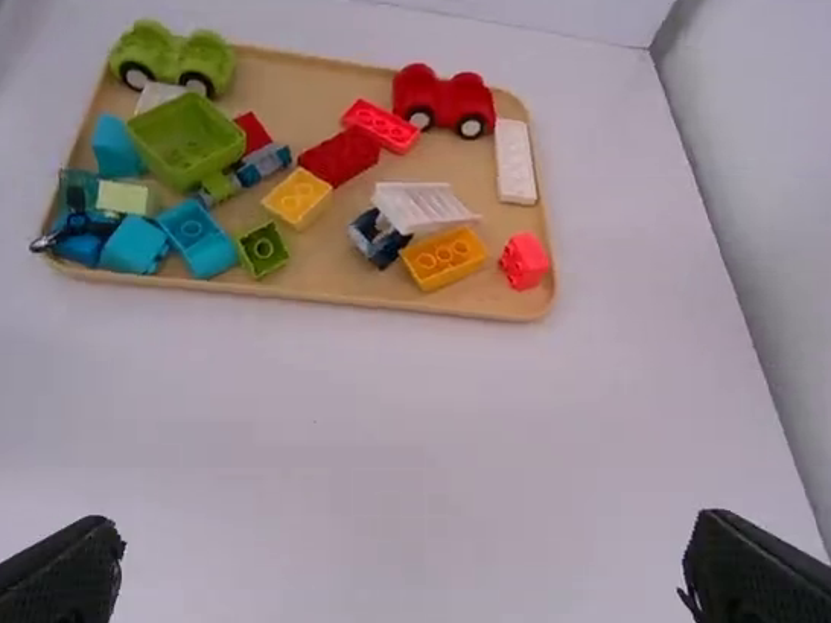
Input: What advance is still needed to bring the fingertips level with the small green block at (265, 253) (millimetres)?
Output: 338mm.
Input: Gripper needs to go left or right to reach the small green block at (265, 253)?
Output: Left.
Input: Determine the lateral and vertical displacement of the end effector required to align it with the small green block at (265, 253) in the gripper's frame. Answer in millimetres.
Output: Left 101mm; down 66mm.
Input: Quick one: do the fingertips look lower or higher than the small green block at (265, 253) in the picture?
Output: Lower.
